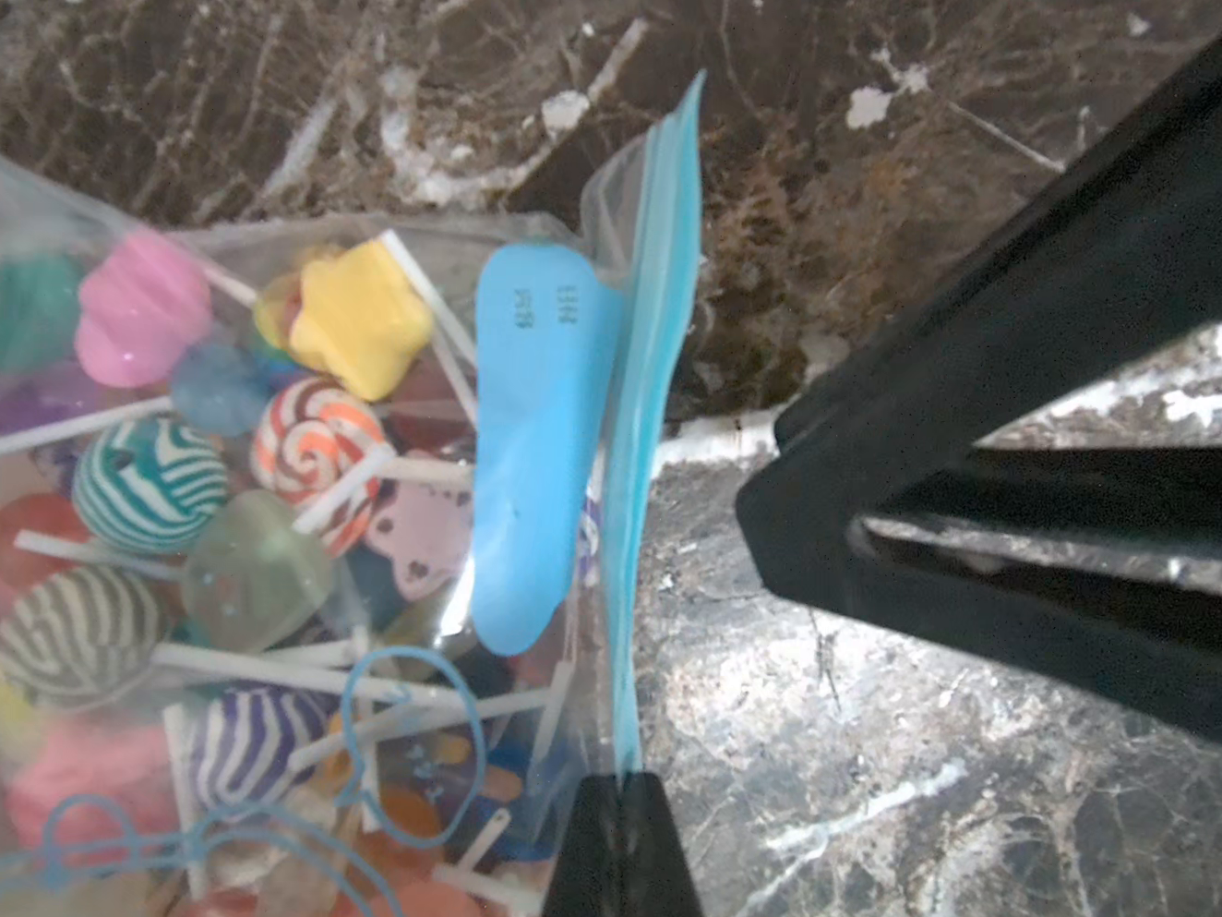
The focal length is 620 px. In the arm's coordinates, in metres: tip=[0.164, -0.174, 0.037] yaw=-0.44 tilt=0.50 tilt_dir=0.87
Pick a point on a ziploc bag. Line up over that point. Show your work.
Ziploc bag: pixel (79, 361)
Spot straight below the gripper: (594, 730)
Error right in the picture: about -0.080 m
Error up in the picture: about 0.065 m
Picture right, in the arm's axes = (cos(yaw), sin(yaw)) = (cos(-0.44), sin(-0.44)) = (0.905, -0.426)
Picture up, in the arm's axes = (-sin(yaw), cos(yaw)) = (0.426, 0.905)
Move = error right * picture right + error up * picture up = -0.080 * (0.905, -0.426) + 0.065 * (0.426, 0.905) = (-0.045, 0.093) m
Target = tip + move = (0.164, -0.174) + (-0.045, 0.093) = (0.119, -0.081) m
Distance to move = sqrt((-0.045)^2 + 0.093^2) = 0.103 m
Lined up before the move (within 0.02 m)? 0.103 >= 0.02, so no
